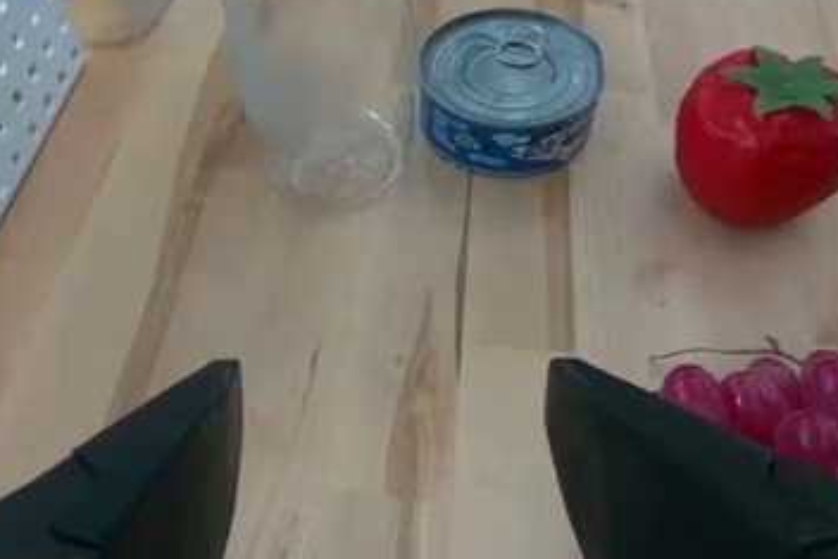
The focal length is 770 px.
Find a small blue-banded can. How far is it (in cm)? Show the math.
Position in the image: (508, 58)
Endpoints: (422, 92), (598, 92)
Size in pixels = 598 − 422 = 176 px
Real size ≈ 7.7 cm
Distance from the camera = focal length × real size / size in pixels = 770 × 7.7 / 176 = 33.7 cm
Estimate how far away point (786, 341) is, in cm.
28.8
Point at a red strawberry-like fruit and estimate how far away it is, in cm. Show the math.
Position in the image: (767, 112)
Endpoints: (766, 48), (766, 224)
Size in pixels = 224 − 48 = 176 px
Real size ≈ 6.9 cm
Distance from the camera = focal length × real size / size in pixels = 770 × 6.9 / 176 = 30.2 cm
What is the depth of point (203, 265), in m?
0.337
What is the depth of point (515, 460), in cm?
26.9
